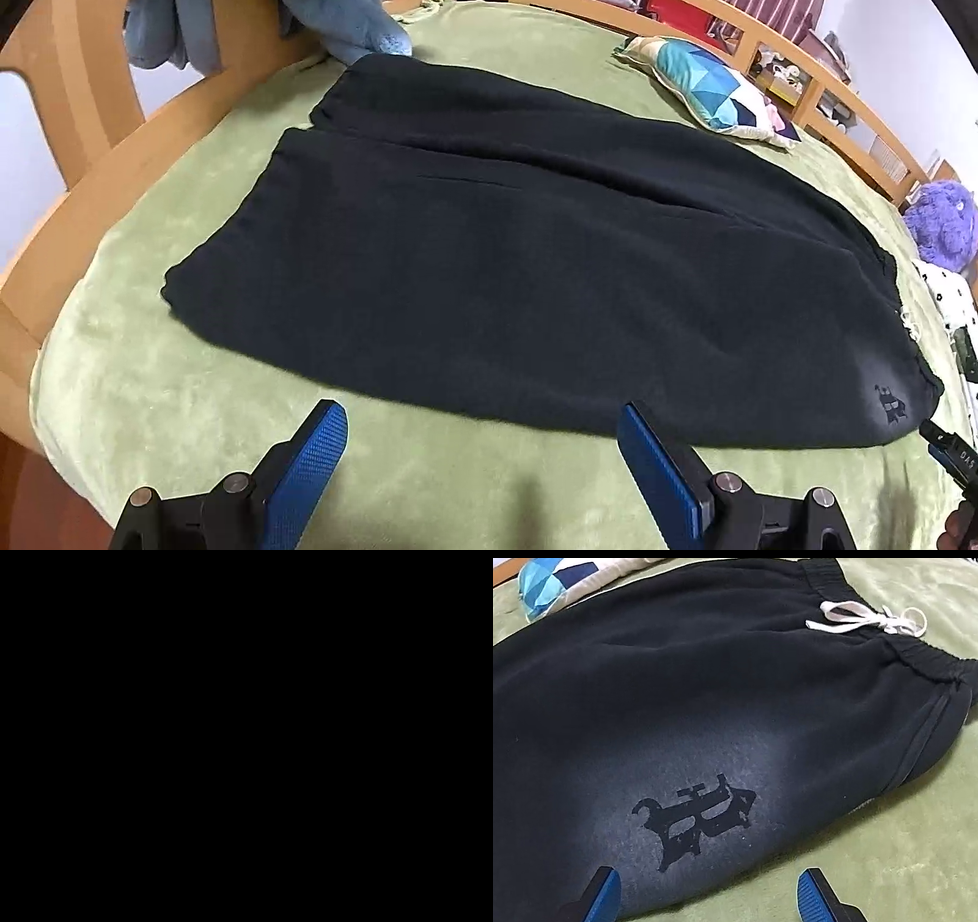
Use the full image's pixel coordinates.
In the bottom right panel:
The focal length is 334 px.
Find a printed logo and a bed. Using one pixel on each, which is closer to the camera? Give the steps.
Printed logo: at (698, 820), depth ≈ 19.0 cm
Bed: at (973, 853), depth ≈ 15.2 cm
Comparison: 15.2 < 19.0
Closer: bed
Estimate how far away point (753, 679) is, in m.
0.239
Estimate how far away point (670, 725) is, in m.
0.234
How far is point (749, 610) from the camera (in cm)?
32.1
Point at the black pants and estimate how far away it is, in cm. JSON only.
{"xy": [617, 723], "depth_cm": 23.9}
